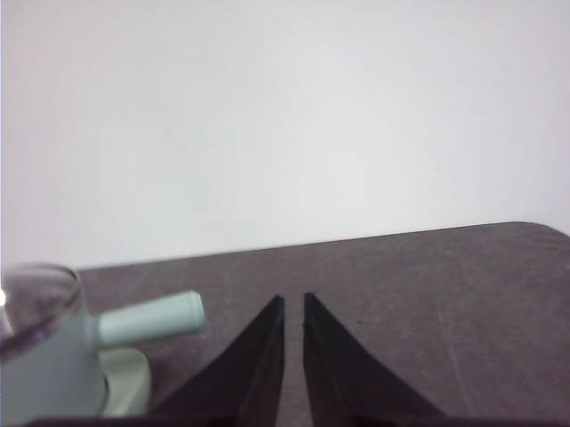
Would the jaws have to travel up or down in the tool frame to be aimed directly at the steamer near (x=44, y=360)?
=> down
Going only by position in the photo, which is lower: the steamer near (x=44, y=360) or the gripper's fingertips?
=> the steamer near (x=44, y=360)
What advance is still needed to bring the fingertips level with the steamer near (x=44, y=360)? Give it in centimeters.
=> 9.6 cm
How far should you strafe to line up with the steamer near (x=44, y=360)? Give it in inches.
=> left 6.1 in
